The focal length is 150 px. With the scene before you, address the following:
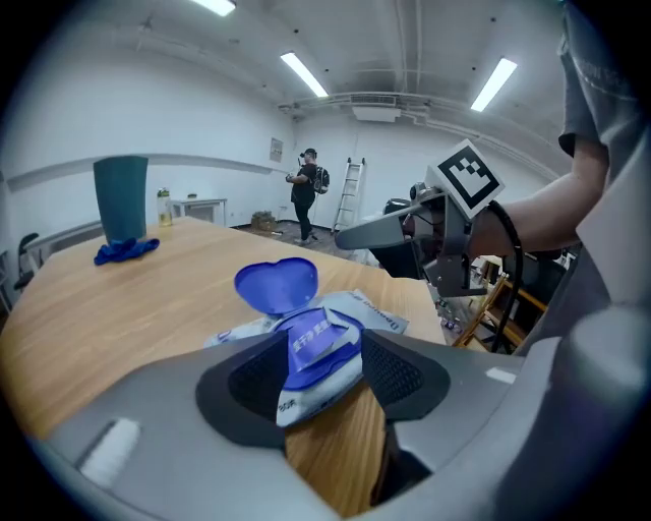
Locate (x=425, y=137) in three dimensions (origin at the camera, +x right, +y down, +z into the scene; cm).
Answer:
(226.8, -265.3, 255.9)

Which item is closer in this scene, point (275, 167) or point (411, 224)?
point (411, 224)

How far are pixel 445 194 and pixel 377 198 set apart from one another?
370.4 cm

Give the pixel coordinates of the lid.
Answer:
(276,283)

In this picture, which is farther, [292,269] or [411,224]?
[292,269]

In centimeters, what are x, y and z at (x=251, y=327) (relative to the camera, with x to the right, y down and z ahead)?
(-7.2, 7.0, 13.6)

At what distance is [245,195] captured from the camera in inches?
122.77

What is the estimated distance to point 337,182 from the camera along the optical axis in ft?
11.924

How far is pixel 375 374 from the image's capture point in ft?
0.244

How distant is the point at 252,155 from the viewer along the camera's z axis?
2.836m

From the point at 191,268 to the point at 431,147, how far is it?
4.300 m

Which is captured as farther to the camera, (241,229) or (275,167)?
(275,167)

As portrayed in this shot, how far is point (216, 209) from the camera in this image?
2524mm

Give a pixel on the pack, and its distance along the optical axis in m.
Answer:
(356, 310), 0.185 m

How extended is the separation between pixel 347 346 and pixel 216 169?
3440 millimetres

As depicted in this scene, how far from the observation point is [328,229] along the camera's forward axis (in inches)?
159.60

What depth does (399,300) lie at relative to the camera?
10.06 inches

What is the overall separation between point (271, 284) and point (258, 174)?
392.8 centimetres

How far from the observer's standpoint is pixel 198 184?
2116 mm
